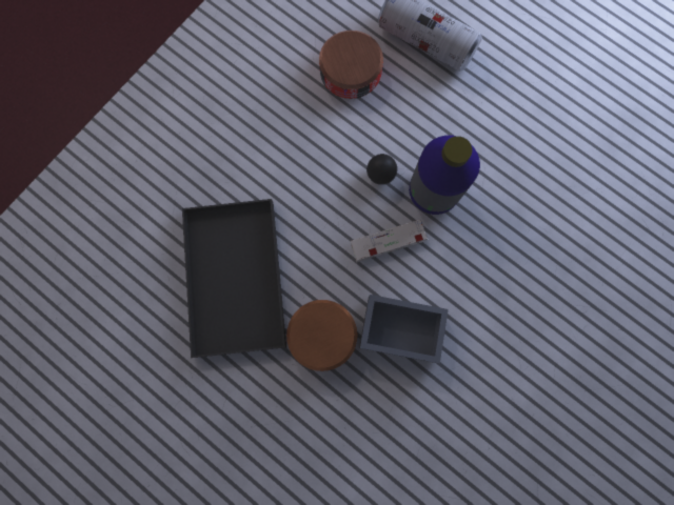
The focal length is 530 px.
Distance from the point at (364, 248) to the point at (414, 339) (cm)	12.9
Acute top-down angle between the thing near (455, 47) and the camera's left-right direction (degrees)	32
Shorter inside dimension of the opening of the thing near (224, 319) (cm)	11.1
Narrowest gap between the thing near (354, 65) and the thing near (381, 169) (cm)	9.2
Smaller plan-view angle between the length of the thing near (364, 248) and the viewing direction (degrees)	75
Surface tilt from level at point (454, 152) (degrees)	0
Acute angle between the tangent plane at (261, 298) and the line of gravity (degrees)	90
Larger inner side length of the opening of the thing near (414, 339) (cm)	8.1
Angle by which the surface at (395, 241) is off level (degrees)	1
